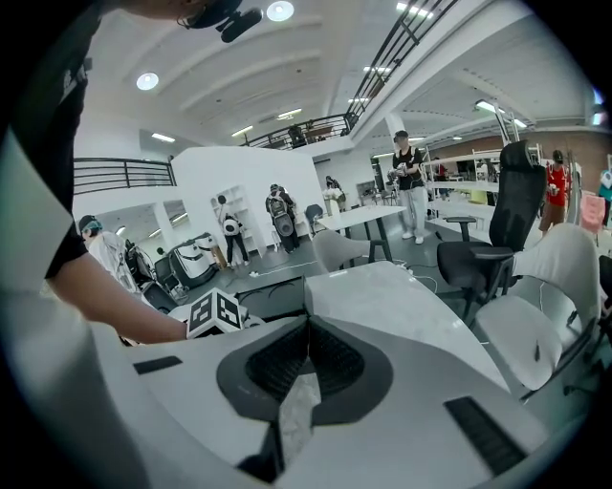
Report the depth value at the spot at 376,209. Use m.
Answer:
1.31
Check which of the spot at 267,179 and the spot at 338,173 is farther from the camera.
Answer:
spot at 338,173
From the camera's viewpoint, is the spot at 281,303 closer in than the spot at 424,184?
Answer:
Yes.
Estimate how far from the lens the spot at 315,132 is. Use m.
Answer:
4.53
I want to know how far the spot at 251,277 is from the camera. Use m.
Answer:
2.58
